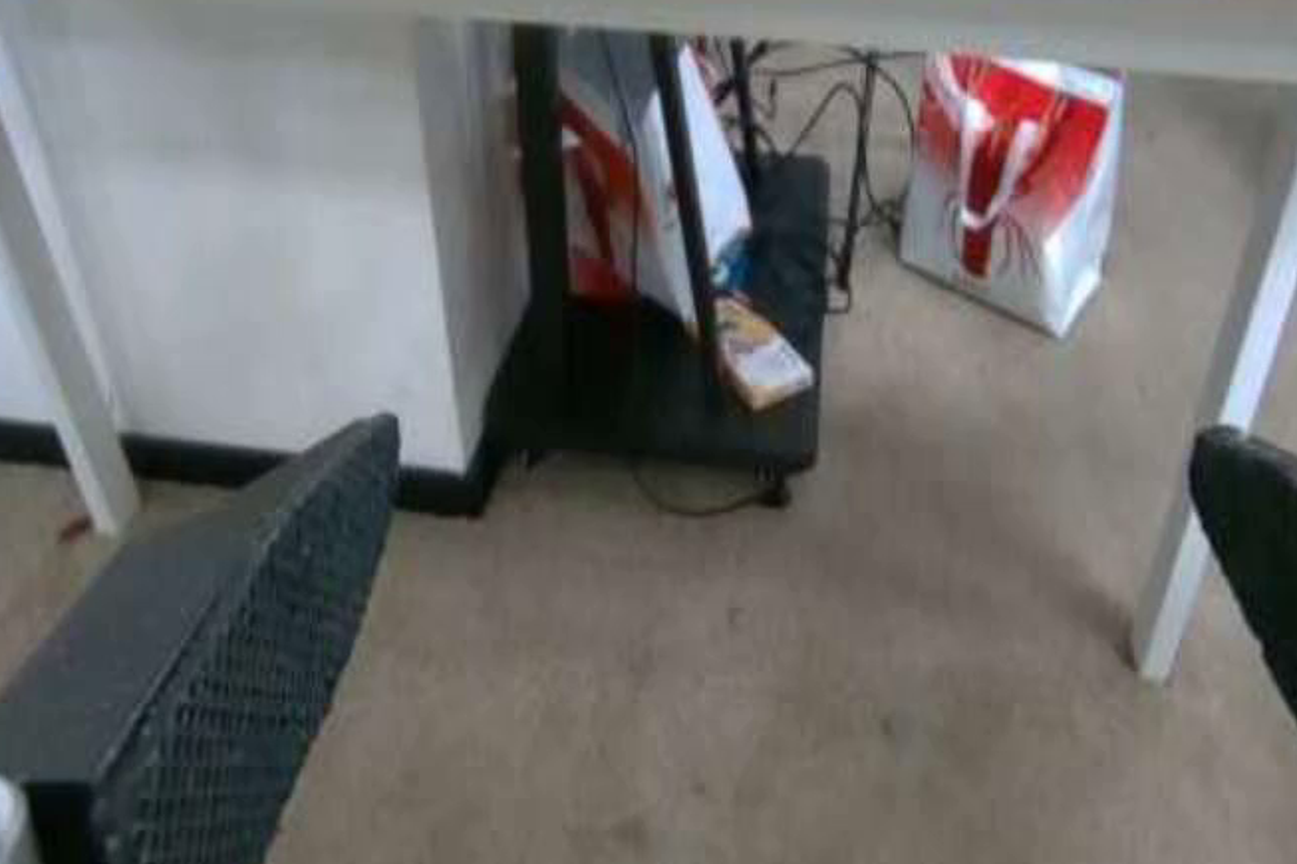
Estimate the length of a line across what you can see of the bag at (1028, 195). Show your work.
Physical size ~ 30.7 cm
Edge pixels: (913, 178), (1111, 208)
Apparent size = sqrt((1111 - 913)**2 + (208 - 178)**2) = 200 px
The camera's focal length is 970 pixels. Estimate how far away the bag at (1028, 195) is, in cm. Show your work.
Distance = focal length * physical size / apparent size = 970 * 30.7 / 200 = 148.9 cm
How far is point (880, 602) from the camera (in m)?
1.11
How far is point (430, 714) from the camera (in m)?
0.99
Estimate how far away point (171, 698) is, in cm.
7.3
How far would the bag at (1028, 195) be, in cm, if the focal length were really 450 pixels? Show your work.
Distance = focal length * physical size / apparent size = 450 * 30.7 / 200 = 69.1 cm
